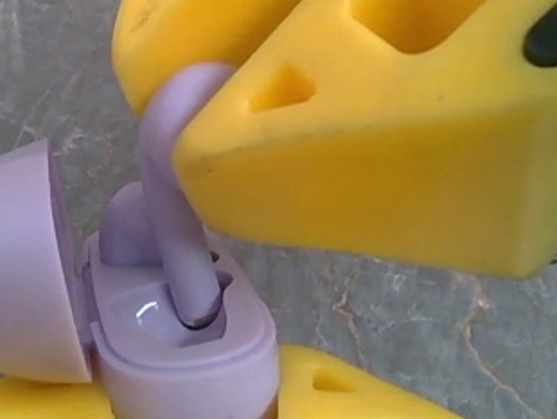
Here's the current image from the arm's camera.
1. farther from camera: the earbud at 166,155 than the point at 56,146?
[A] Yes [B] No
[B]
2. Please report the distance between the lens and the open lilac case at 175,369.
[A] 14.8 cm [B] 7.1 cm
[B]
3. Range to the point at 56,292?
[A] 1.0 cm [B] 3.5 cm [C] 1.9 cm [D] 6.6 cm
[D]
4. Tell me the distance from the viewpoint to the point at 263,159.
[A] 6.6 cm [B] 1.5 cm [C] 4.0 cm [D] 2.4 cm
[A]
5. Between the point at 354,99 and the point at 318,297, which is nearer the lens?
[A] the point at 354,99 [B] the point at 318,297
[A]
6. Compute the depth difference, the point at 38,105 minus the point at 60,261.
[A] 86.6 cm [B] 57.7 cm [C] 129.9 cm [D] 38.5 cm
[D]
7. what is distance between the open lilac case at 175,369 and the earbud at 166,155
2.2 cm.
8. What is the Euclidean distance between the point at 354,99 and the point at 318,297?
[A] 32.5 cm [B] 15.3 cm [C] 3.4 cm [D] 7.2 cm
[A]
